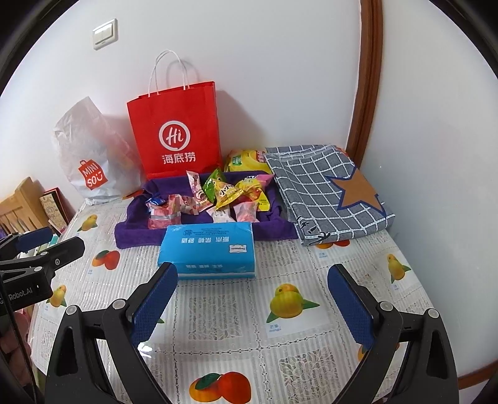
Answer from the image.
the white plastic bag at pixel (99, 163) depth value: 15.0 in
deeper object, the red paper bag at pixel (173, 122) vs the blue box: the red paper bag
viewer distance to the yellow chip bag at pixel (225, 192): 15.8 in
